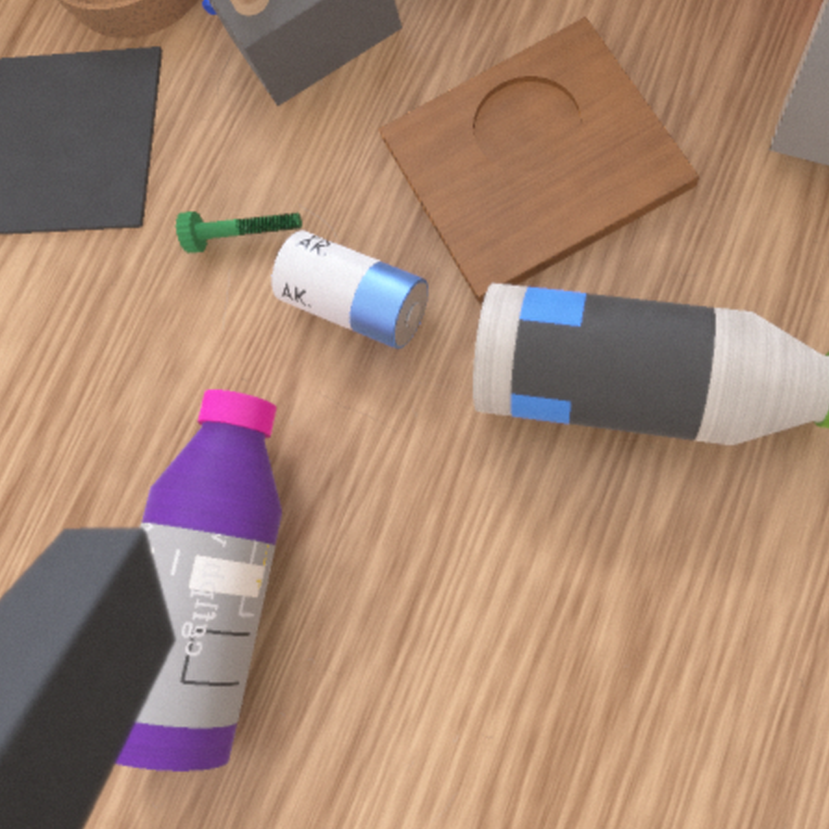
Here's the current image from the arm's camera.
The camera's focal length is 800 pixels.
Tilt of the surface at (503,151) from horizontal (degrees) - 1°
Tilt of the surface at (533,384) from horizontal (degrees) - 45°
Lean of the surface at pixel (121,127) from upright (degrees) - 90°
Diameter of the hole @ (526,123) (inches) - 2 inches
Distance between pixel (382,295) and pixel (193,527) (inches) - 5 inches
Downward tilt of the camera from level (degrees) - 72°
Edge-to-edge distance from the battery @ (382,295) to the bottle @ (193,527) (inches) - 2 inches
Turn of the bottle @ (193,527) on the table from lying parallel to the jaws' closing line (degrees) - 80°
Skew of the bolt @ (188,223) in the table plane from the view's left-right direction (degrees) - 2°
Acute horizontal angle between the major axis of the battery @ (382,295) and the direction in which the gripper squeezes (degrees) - 26°
